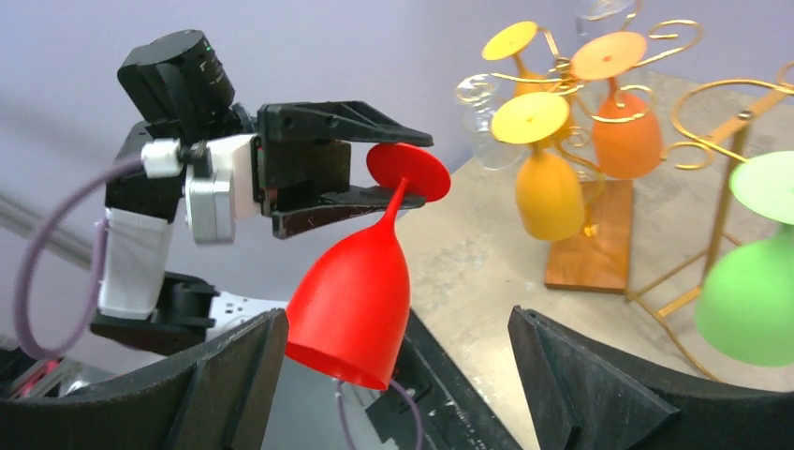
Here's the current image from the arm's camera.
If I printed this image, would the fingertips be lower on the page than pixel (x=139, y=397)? No.
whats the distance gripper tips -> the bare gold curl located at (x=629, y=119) About 44.7 centimetres from the bare gold curl located at (x=629, y=119).
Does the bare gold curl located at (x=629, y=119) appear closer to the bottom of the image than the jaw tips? No.
